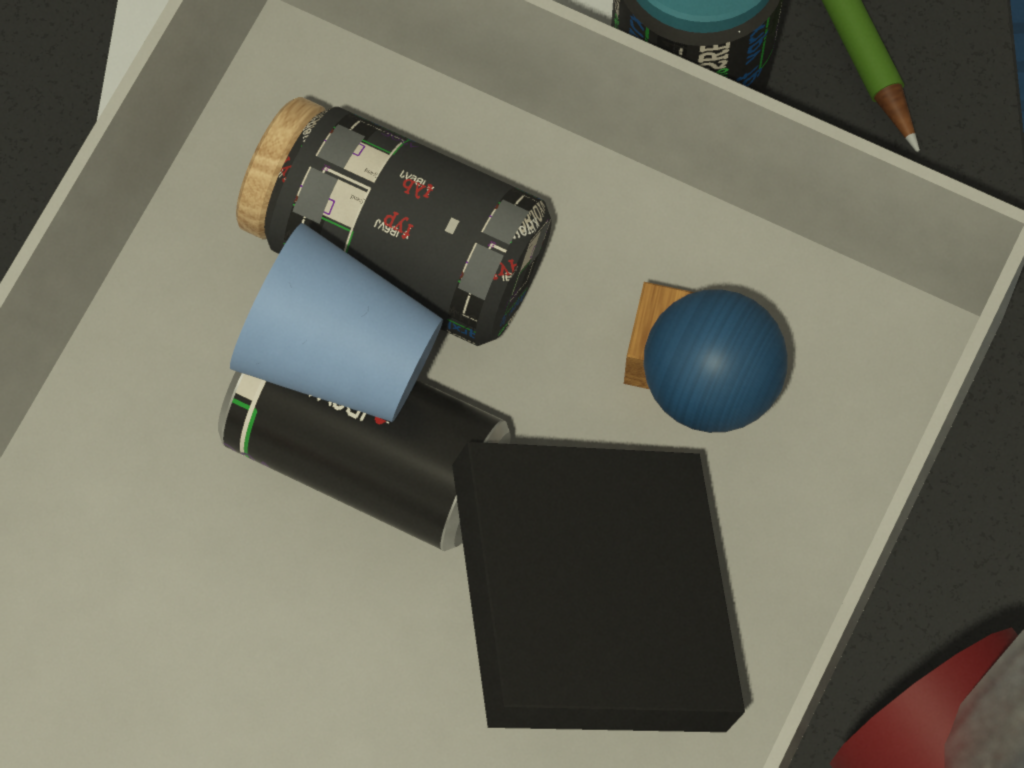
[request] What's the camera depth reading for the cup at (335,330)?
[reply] 1.46 meters
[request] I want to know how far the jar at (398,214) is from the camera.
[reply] 1.54 meters
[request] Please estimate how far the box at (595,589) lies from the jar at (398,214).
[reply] 0.20 meters
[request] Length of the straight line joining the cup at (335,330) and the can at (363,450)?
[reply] 0.07 meters
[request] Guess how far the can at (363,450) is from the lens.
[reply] 1.51 meters
